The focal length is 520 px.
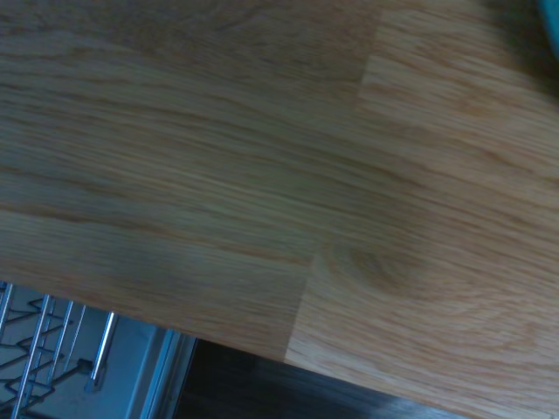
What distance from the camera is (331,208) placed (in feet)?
0.767

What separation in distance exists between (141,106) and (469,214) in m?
0.154

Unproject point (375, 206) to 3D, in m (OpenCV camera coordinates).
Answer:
(0.039, -0.003, 0.233)

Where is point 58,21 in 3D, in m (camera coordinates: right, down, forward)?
(-0.102, -0.086, 0.236)

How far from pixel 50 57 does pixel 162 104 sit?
2.12 inches

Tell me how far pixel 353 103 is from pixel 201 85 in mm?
68

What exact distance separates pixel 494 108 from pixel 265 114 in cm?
10.1

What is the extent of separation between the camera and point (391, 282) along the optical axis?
23.3cm

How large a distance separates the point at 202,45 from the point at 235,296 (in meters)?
0.113

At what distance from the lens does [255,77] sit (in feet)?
0.770

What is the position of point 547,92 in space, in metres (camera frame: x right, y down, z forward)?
(0.115, -0.053, 0.234)

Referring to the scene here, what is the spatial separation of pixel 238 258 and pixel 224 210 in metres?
0.023

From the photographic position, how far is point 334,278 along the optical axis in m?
0.233

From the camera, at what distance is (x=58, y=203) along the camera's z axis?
0.235 meters

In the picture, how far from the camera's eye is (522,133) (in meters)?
0.233

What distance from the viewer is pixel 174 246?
23.4 cm

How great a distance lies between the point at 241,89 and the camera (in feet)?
0.770

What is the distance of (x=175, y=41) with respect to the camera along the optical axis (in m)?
0.235
